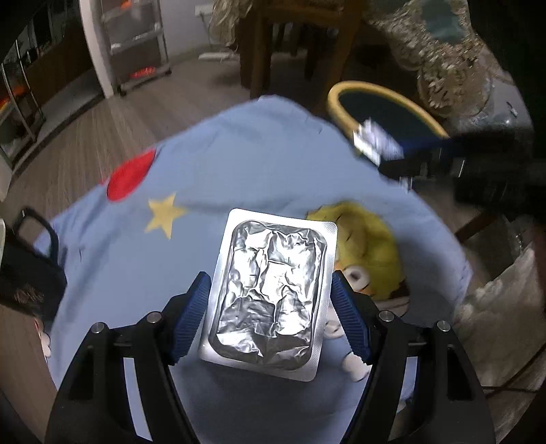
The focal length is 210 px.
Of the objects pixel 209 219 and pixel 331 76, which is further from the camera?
pixel 331 76

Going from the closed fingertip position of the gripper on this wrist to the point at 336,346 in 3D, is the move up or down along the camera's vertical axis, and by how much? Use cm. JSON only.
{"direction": "down", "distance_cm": 7.1}

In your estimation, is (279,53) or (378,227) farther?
(279,53)

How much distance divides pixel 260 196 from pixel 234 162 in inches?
2.35

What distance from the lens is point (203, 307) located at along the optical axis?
102mm

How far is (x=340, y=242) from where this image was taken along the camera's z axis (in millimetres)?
203

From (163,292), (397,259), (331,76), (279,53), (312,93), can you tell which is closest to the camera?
(163,292)

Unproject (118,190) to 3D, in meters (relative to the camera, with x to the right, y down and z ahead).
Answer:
(-0.188, -0.041, 0.209)

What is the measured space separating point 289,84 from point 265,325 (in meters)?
1.024

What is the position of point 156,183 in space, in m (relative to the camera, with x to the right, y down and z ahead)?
(-0.136, -0.048, 0.221)

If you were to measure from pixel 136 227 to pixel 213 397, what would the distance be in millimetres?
184

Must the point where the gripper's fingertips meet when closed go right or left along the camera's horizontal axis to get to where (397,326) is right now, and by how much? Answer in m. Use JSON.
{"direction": "right", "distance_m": 0.049}

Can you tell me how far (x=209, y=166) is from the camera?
239 millimetres

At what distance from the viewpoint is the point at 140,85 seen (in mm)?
881

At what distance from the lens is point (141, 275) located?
6.82 inches

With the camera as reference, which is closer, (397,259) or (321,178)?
(397,259)

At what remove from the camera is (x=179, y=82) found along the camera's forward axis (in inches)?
33.69

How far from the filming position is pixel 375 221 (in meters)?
0.213

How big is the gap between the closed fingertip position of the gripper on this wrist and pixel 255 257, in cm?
1.9

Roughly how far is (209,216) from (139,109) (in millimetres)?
918

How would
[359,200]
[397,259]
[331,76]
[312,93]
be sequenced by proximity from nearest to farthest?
[397,259]
[359,200]
[331,76]
[312,93]

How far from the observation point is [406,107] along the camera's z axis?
0.338m

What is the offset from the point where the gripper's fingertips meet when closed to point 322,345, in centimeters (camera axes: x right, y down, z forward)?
(4.5, 6.9, 2.2)

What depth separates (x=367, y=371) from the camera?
13.9 centimetres

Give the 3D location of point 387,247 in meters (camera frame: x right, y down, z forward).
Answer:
(0.126, 0.026, 0.200)

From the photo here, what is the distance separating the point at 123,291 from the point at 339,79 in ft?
2.134

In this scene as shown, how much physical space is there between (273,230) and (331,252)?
38 millimetres
